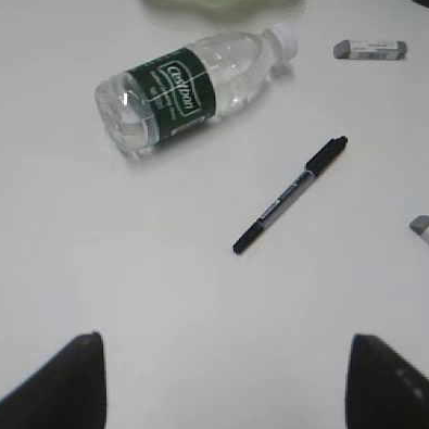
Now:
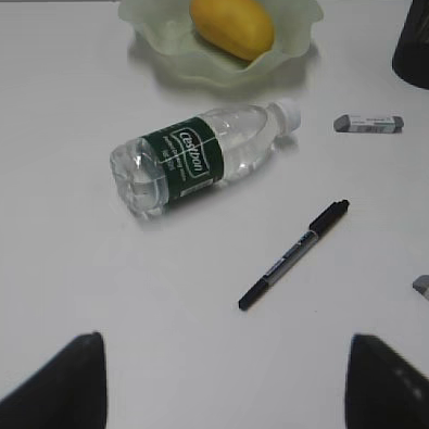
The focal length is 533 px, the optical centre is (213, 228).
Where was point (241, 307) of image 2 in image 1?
[236, 252]
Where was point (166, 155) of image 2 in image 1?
[154, 93]
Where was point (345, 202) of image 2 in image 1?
[344, 139]
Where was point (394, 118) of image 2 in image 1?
[398, 44]
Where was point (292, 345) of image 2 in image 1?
[287, 290]
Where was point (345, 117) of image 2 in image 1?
[346, 43]
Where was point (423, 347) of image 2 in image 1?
[417, 289]
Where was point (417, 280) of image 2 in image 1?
[414, 221]
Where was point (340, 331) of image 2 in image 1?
[335, 275]
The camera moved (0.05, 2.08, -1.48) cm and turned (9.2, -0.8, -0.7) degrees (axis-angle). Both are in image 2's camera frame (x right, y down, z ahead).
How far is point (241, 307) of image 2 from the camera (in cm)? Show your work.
Same point in image 1: (236, 252)
Lens distortion: small
Without the rotation = (236, 252) rotated by (-9.2, 0.8, 0.7) degrees = (243, 340)
Disparity in y = 340 - 307 = 33 px
Pixels from centre = 340 - 228 = 112 px
Depth = (focal length · move down - pixels from centre · move ahead) / disparity = (533 · 2.08 - 112 · (-1.48)) / 33 = (1108.64 - (-165.76)) / 33 = 1274.4 / 33 = 38.6 cm
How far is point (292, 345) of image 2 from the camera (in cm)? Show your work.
Same point in image 1: (287, 290)
Lens distortion: small
Without the rotation = (287, 290) rotated by (-9.2, 0.8, 0.7) degrees = (296, 380)
Disparity in y = 380 - 345 = 35 px
Pixels from centre = 380 - 228 = 152 px
Depth = (focal length · move down - pixels from centre · move ahead) / disparity = (533 · 2.08 - 152 · (-1.48)) / 35 = (1108.64 - (-224.96)) / 35 = 1333.6 / 35 = 38.1 cm
